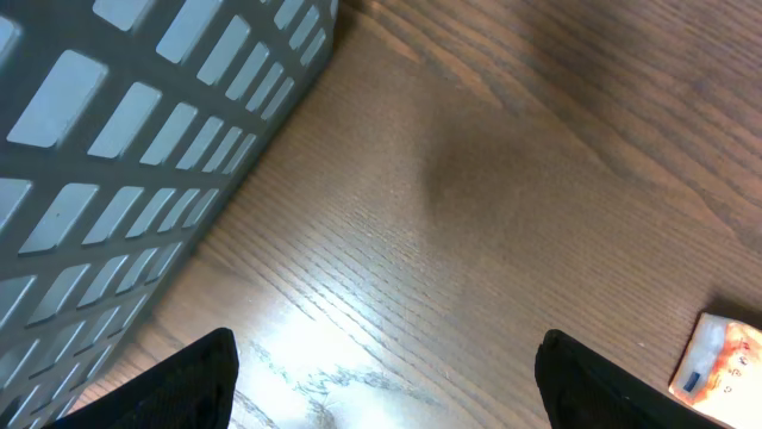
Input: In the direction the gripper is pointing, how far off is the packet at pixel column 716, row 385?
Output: 83 millimetres.
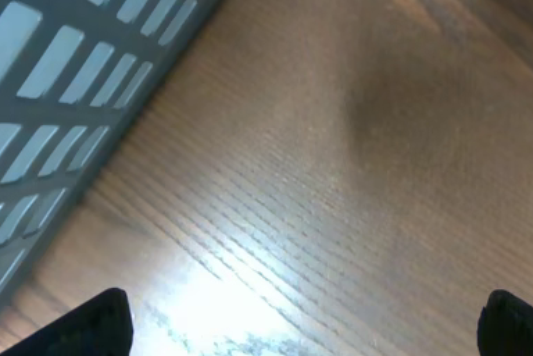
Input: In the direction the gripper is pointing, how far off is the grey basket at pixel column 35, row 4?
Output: 54 millimetres.
